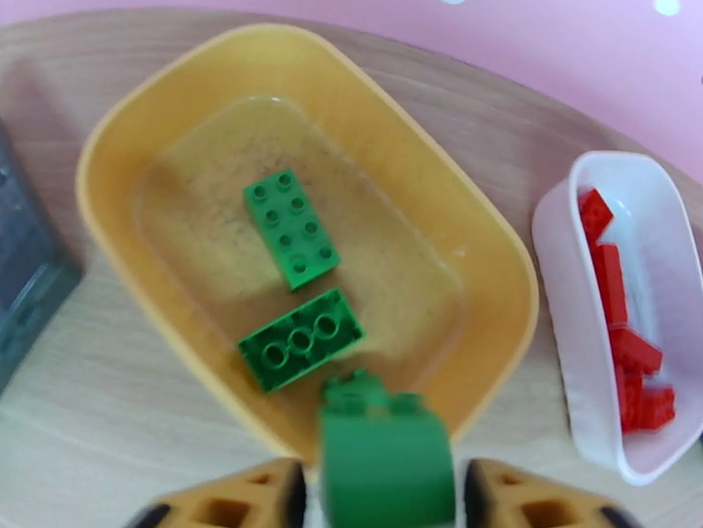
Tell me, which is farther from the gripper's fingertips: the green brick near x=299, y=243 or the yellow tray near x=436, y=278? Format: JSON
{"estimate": "yellow tray"}
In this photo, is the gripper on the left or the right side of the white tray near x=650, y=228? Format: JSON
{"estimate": "left"}
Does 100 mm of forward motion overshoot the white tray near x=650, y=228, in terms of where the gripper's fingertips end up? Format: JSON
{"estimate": false}
